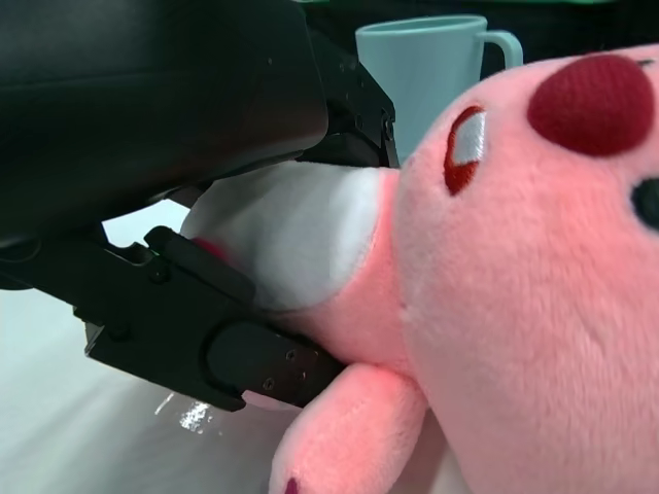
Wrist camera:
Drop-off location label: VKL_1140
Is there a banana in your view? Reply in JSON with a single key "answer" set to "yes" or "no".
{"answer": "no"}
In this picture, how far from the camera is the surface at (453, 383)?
Approximately 0.074 m.
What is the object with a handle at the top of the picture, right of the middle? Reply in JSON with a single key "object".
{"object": "mug"}
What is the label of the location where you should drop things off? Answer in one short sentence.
The drop-off location label is VKL_1140.
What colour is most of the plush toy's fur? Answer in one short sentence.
Most of the plush toy's fur is pink.
